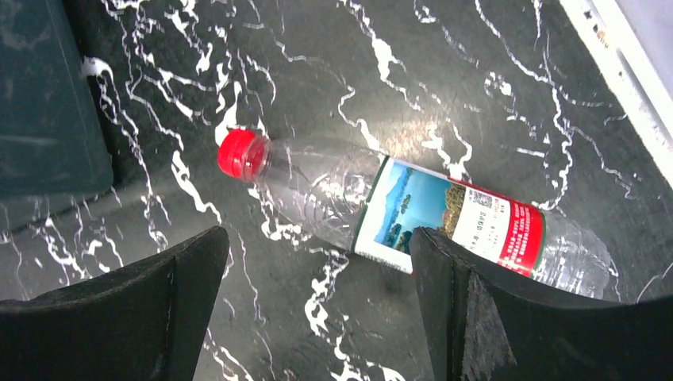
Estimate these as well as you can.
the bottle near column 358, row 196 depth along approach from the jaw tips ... 4 cm
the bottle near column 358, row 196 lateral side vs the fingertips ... right
